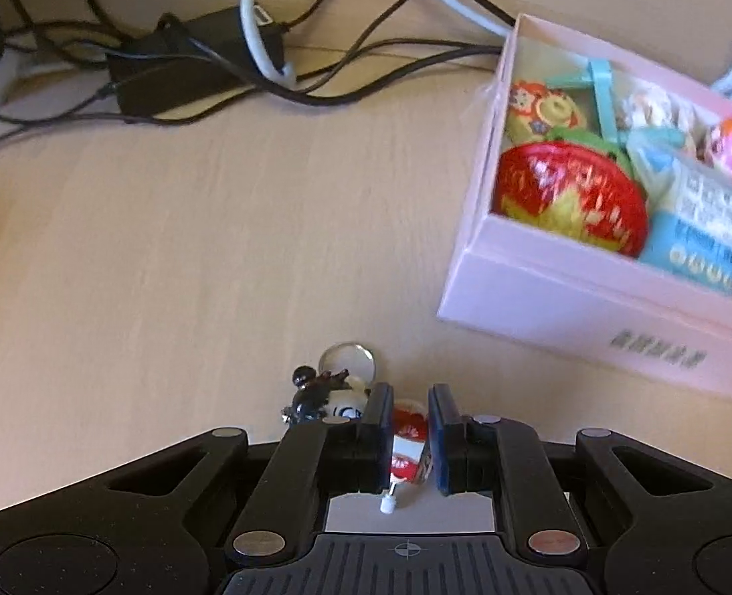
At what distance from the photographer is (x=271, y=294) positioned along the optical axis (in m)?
0.224

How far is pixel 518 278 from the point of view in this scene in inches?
7.25

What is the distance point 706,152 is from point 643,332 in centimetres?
17.2

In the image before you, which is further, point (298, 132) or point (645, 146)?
point (298, 132)

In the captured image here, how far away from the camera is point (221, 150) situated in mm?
270

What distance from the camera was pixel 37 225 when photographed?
0.231 m

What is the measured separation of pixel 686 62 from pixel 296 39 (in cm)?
30.8

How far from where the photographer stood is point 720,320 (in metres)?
0.171

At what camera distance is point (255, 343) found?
0.690ft

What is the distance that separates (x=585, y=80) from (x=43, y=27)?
393mm

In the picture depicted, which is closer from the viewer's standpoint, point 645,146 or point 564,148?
point 564,148

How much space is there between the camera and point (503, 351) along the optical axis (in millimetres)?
218

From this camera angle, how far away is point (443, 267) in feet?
0.789

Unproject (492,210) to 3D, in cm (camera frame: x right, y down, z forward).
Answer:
(5.5, -3.8, 20.9)

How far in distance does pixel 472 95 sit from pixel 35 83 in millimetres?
333

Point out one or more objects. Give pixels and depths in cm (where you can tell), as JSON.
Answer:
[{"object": "desk", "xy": [150, 250], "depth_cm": 23.0}, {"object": "bright metal ring", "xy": [346, 355]}, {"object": "pink box", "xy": [639, 334], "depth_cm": 19.1}, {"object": "red egg", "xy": [569, 197], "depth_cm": 18.9}]

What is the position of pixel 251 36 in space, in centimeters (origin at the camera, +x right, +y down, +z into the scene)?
(-6.3, -13.7, 23.5)

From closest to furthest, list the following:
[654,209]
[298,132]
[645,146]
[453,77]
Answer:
[654,209]
[645,146]
[298,132]
[453,77]
